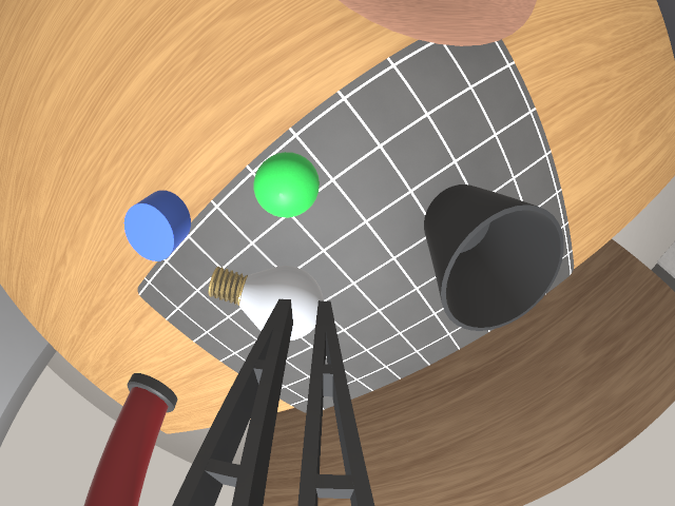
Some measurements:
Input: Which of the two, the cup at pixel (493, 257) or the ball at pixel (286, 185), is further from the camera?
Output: the cup
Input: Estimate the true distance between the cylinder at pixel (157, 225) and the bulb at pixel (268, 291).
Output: approximately 9.8 centimeters
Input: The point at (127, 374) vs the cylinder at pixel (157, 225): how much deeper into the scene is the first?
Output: approximately 16.3 centimeters
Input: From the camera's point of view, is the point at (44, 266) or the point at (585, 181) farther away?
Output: the point at (44, 266)
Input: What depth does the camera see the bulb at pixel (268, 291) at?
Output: approximately 18.6 centimeters
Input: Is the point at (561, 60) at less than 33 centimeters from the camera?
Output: yes
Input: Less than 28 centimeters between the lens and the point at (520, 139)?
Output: yes
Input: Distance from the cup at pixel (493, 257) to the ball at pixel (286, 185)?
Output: approximately 16.8 centimeters
